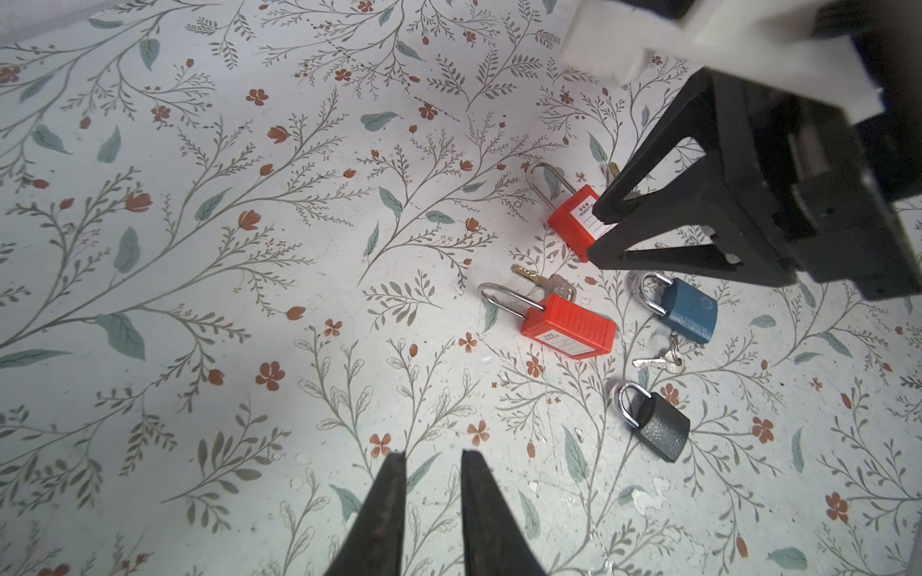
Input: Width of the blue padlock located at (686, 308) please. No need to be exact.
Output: The blue padlock located at (686, 308): about 4 cm.
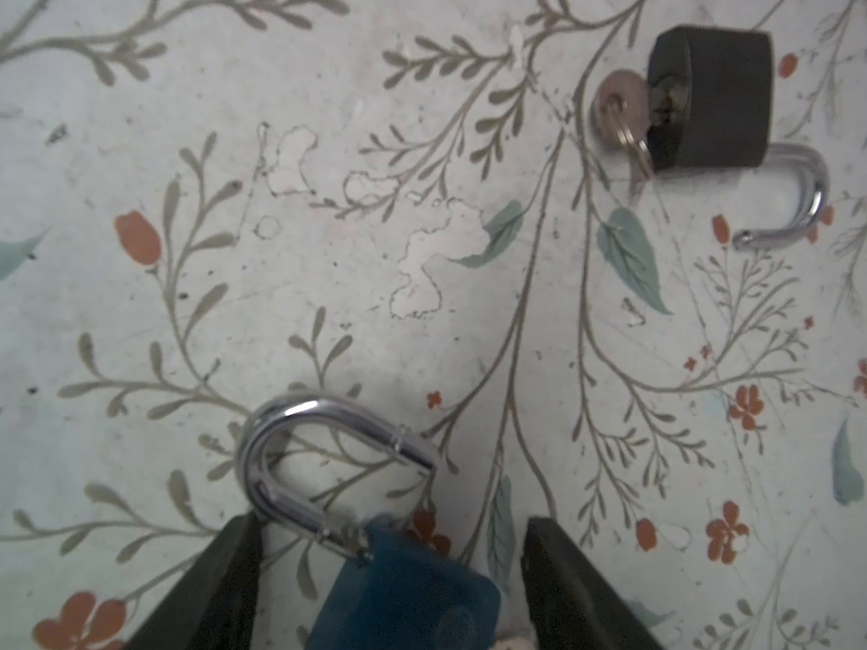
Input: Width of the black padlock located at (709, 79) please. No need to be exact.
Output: The black padlock located at (709, 79): about 3 cm.
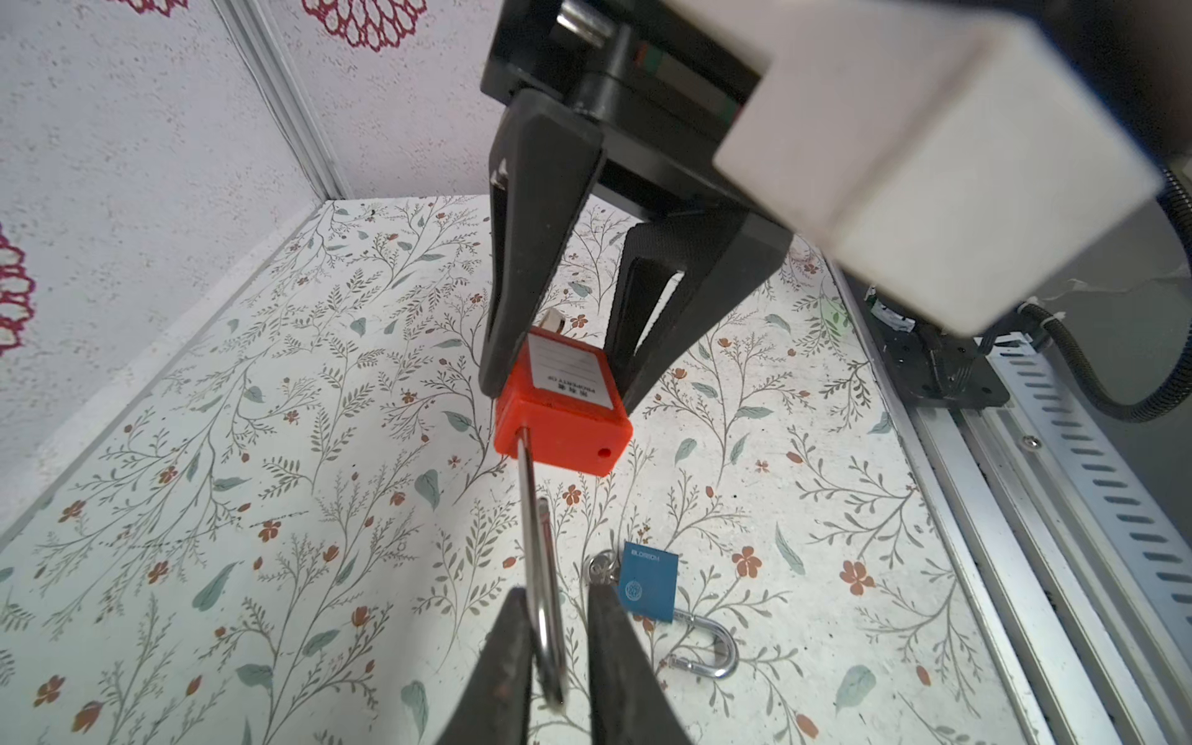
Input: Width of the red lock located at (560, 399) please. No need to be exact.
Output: The red lock located at (560, 399): about 4 cm.
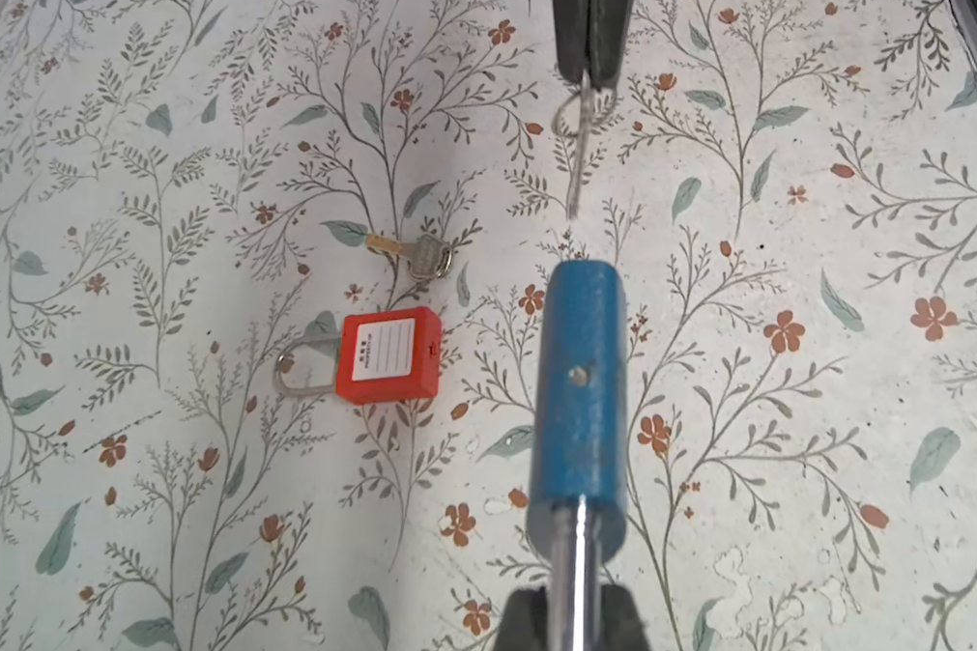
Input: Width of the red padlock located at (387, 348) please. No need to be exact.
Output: The red padlock located at (387, 348): about 4 cm.
